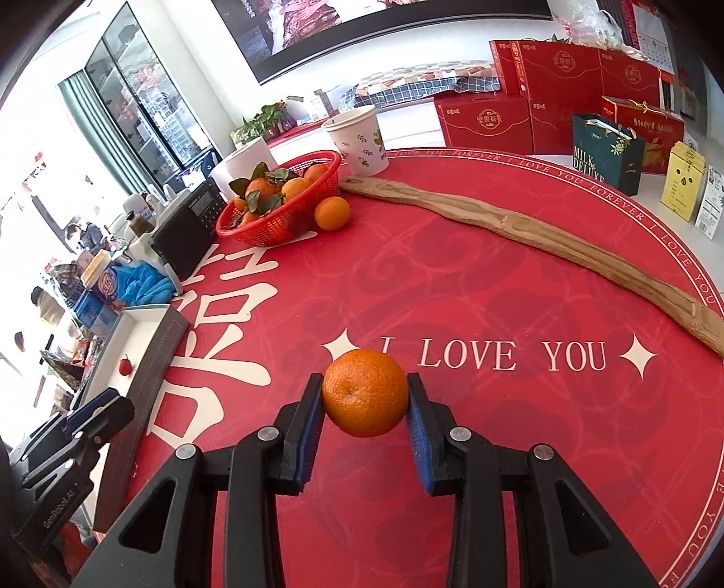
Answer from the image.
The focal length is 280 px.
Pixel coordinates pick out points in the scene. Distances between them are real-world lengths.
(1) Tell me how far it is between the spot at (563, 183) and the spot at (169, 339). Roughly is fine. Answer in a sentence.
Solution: From the spot at (563, 183) to the spot at (169, 339) it is 43 cm.
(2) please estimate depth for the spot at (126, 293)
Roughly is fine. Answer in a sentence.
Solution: From the lens, the spot at (126, 293) is about 35 cm away.
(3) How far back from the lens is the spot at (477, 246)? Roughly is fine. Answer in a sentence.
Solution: The distance from the camera to the spot at (477, 246) is 19 cm.
